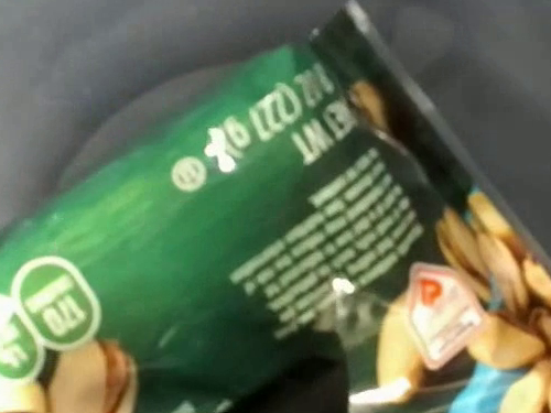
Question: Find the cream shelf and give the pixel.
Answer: Not found.

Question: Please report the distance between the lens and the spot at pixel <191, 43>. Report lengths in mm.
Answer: 189

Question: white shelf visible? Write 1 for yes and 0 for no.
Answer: 0

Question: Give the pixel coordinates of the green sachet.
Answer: <148, 236>

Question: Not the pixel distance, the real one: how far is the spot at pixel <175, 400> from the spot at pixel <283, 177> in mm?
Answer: 45

